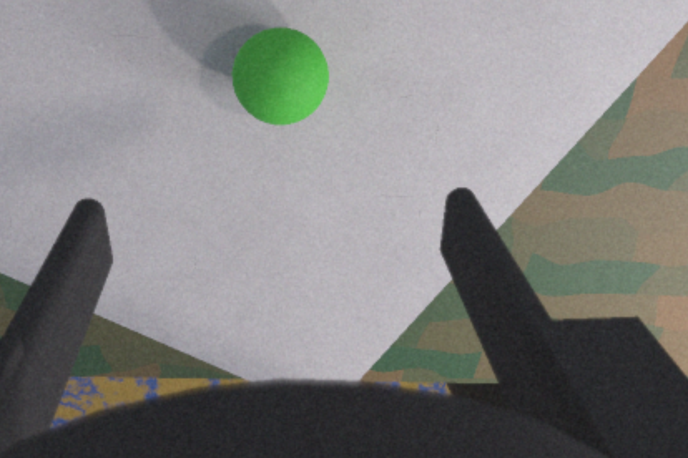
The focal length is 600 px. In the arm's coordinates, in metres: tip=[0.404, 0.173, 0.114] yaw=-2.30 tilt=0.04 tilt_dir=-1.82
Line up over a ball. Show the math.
Ball: at (280, 75)
Going straight down, the gripper lands at: (261, 80)
Error right in the picture ≈ 0.007 m
Error up in the picture ≈ 0.002 m
Picture right, in the arm's axes = (cos(yaw), sin(yaw)) = (cos(-2.30), sin(-2.30)) = (-0.666, -0.746)
Picture up, in the arm's axes = (-sin(yaw), cos(yaw)) = (0.746, -0.666)
Move = error right * picture right + error up * picture up = 0.007 * (-0.666, -0.746) + 0.002 * (0.746, -0.666) = (-0.003, -0.007) m
Goal = tip + move = (0.404, 0.173) + (-0.003, -0.007) = (0.401, 0.166) m
Distance to move = sqrt((-0.003)^2 + (-0.007)^2) = 0.008 m
Lined up to begin with (within 0.02 m)? 0.008 < 0.02, so yes
